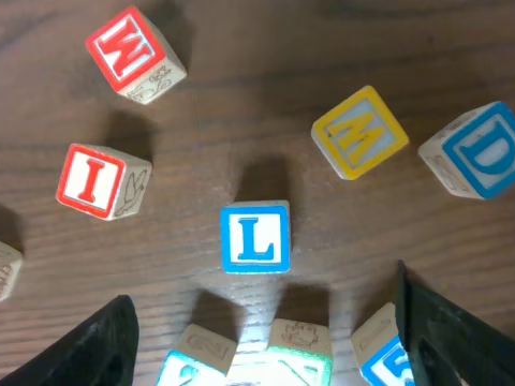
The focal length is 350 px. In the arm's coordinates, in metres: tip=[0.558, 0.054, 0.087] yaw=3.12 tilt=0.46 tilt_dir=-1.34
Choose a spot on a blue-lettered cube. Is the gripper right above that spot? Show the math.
Blue-lettered cube: pixel (254, 220)
Going straight down, the gripper lands at: (273, 271)
Offset right in the image ≈ -0.008 m
Offset up in the image ≈ 0.023 m
Image right, in the arm's axes = (cos(yaw), sin(yaw)) = (cos(3.12), sin(3.12)) = (-1.000, 0.022)
Image up, in the arm's axes = (-sin(yaw), cos(yaw)) = (-0.022, -1.000)
Move = offset right × image right + offset up × image up = -0.008 × (-1.000, 0.022) + 0.023 × (-0.022, -1.000) = (0.007, -0.023) m
New position = tip + move = (0.558, 0.054) + (0.007, -0.023) = (0.565, 0.031) m
Distance to move = √(0.007² + (-0.023)²) = 0.024 m
Lined up (within 0.02 m)? 0.024 ≥ 0.02, so no
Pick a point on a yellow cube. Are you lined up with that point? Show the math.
Yellow cube: pixel (357, 133)
Going straight down, the gripper lands at: (273, 271)
Offset right in the image ≈ 0.036 m
Offset up in the image ≈ 0.061 m
Image right, in the arm's axes = (cos(yaw), sin(yaw)) = (cos(3.12), sin(3.12)) = (-1.000, 0.022)
Image up, in the arm's axes = (-sin(yaw), cos(yaw)) = (-0.022, -1.000)
Move = offset right × image right + offset up × image up = 0.036 × (-1.000, 0.022) + 0.061 × (-0.022, -1.000) = (-0.037, -0.060) m
New position = tip + move = (0.558, 0.054) + (-0.037, -0.060) = (0.521, -0.006) m
Distance to move = √((-0.037)² + (-0.060)²) = 0.070 m
Lined up (within 0.02 m)? 0.070 ≥ 0.02, so no
